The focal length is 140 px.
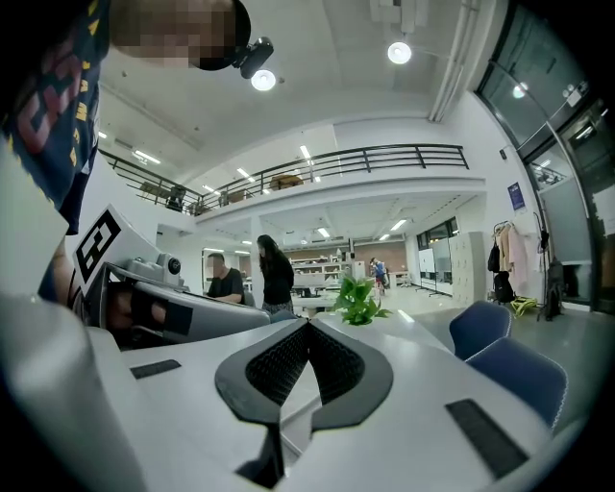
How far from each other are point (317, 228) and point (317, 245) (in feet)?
5.727

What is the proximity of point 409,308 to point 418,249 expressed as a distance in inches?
121.76

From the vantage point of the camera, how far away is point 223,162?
4.291 meters

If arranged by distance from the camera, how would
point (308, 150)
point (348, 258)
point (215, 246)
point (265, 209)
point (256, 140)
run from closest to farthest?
point (348, 258), point (265, 209), point (256, 140), point (308, 150), point (215, 246)

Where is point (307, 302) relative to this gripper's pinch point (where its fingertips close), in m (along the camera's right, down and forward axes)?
(-0.042, 1.230, 3.155)

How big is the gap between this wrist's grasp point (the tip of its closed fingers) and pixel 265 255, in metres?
1.604

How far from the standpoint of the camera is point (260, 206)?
3.165 m

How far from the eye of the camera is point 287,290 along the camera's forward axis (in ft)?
5.592

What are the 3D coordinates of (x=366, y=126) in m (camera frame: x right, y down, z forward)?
(1.522, -3.209, 3.029)

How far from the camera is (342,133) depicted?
3.210 metres

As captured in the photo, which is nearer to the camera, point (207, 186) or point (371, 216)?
point (371, 216)

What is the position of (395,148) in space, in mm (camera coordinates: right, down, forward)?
(1997, -2293, 2678)

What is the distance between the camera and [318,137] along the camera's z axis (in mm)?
3785

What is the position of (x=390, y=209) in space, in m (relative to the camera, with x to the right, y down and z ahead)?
(2.334, -1.073, 3.767)

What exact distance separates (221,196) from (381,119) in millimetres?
5036

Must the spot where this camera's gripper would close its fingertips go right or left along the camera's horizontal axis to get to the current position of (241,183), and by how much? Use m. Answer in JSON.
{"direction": "left", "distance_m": 1.939}

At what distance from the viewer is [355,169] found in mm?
2887

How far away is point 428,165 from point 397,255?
3.757 meters

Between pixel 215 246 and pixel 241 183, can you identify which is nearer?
pixel 241 183

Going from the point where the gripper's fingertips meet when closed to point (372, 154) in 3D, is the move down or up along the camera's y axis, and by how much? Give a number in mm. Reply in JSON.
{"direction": "up", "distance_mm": 2172}

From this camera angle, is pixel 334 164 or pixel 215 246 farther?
pixel 215 246

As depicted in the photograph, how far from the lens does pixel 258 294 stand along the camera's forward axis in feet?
9.060

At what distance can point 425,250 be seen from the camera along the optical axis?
4659 mm

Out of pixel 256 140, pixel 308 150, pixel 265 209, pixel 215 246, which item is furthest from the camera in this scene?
pixel 215 246

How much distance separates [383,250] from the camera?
5.544m

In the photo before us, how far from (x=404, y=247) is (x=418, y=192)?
11.872 feet

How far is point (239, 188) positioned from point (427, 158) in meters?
4.906
